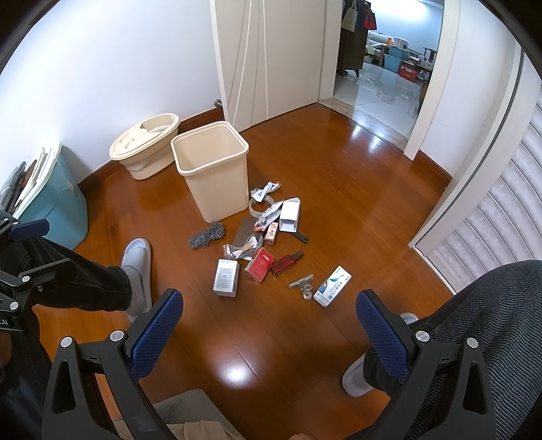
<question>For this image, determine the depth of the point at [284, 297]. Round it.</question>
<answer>Estimated at 22 inches.</answer>
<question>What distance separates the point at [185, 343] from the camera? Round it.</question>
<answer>19 inches from the camera.</answer>
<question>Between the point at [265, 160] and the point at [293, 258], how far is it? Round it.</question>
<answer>They're about 19 inches apart.</answer>
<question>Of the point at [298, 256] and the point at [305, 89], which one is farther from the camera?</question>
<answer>The point at [305, 89].</answer>
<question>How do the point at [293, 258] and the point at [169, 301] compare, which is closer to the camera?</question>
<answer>That would be the point at [169, 301].</answer>
